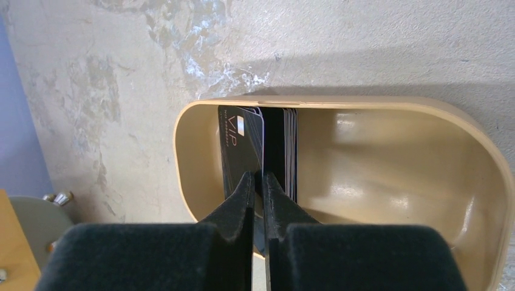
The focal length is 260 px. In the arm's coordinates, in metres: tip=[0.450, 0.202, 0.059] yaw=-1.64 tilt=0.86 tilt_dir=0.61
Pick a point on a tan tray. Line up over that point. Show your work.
Tan tray: at (404, 163)
Where the gripper would land: (297, 158)
Gap right in the picture ≈ 0.067 m
Gap up in the picture ≈ 0.009 m
Picture right, in the arm's axes = (cos(yaw), sin(yaw)) = (cos(-1.64), sin(-1.64)) = (-0.069, -0.998)
Picture up, in the arm's axes = (-sin(yaw), cos(yaw)) = (0.998, -0.069)
Move = gap right × picture right + gap up × picture up = 0.067 × (-0.069, -0.998) + 0.009 × (0.998, -0.069) = (0.004, -0.067) m
Target = tip + move = (0.450, 0.202) + (0.004, -0.067) = (0.454, 0.135) m
Length of the move = √(0.004² + (-0.067)²) = 0.067 m
Lined up before moving (within 0.02 m)? 0.067 ≥ 0.02, so no
